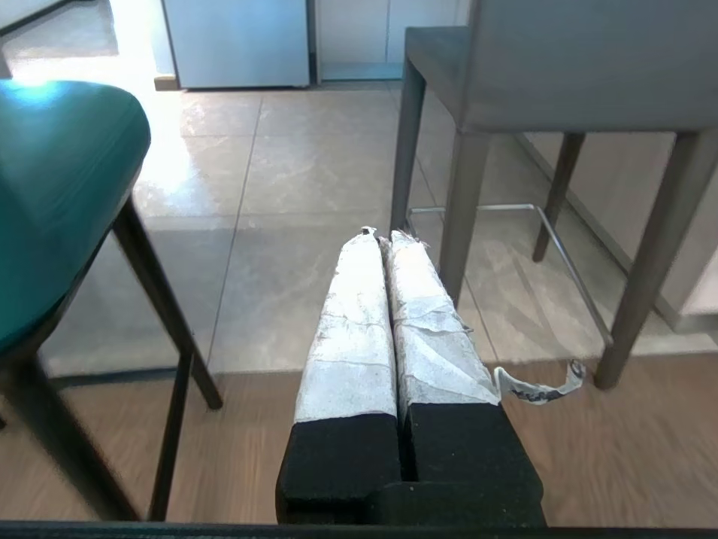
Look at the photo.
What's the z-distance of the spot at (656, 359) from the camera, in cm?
105.7 cm.
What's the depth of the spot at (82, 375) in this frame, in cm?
80.1 cm.
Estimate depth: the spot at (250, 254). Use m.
1.319 m.
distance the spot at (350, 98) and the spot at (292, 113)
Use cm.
31.1 cm.
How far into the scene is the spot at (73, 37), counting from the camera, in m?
3.108 m.
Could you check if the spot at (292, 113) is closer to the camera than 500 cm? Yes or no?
Yes.
